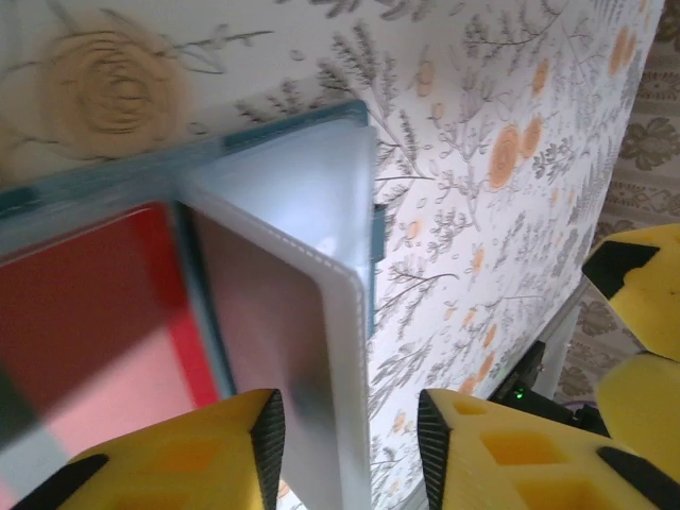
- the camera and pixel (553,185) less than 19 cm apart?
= No.
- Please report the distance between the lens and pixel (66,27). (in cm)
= 7.9
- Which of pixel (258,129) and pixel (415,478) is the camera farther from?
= pixel (415,478)
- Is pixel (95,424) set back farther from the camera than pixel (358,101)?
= No.
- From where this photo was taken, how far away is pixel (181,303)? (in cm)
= 10.3
